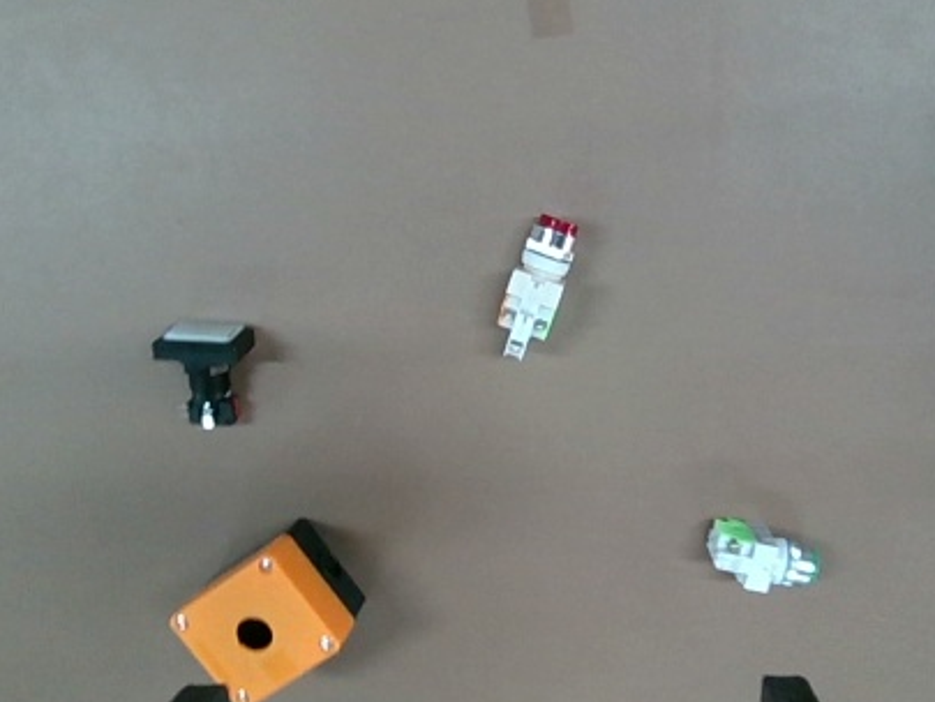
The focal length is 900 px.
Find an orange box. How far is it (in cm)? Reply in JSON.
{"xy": [278, 617], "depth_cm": 51.3}
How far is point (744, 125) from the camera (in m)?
0.514
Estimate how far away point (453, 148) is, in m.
0.522
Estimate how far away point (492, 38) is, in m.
0.509
